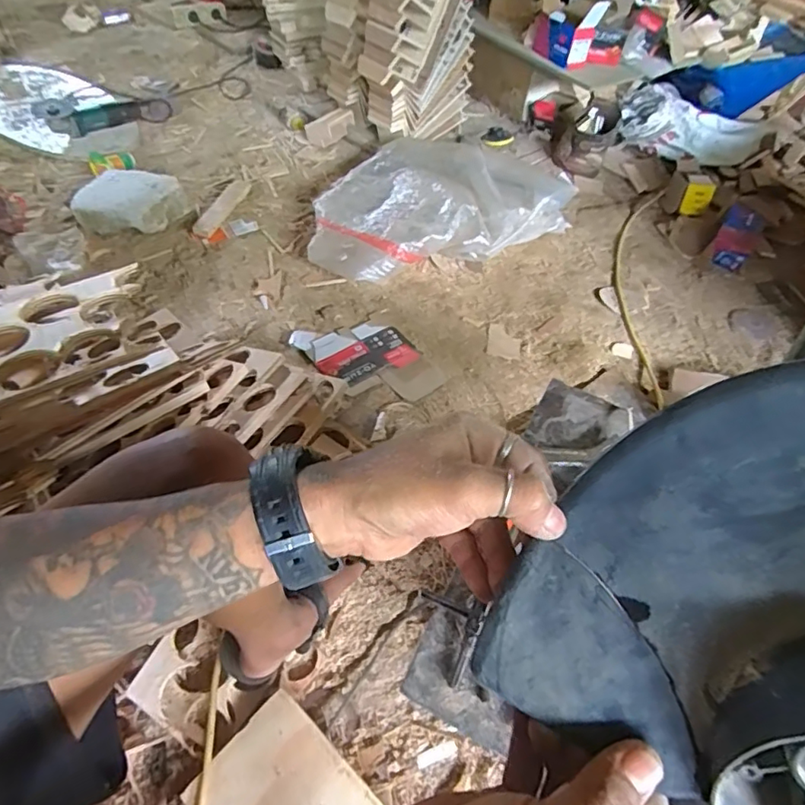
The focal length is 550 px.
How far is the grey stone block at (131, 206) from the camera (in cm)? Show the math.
Edge pixels: (70, 209), (194, 207)
Physical size ≈ 29.7 cm
Apparent size = √((194 − 70)² + (209 − 207)²) = 124 px
Distance from the camera = focal length × physical size ÷ apparent size = 550 × 29.7 ÷ 124 = 131.7 cm
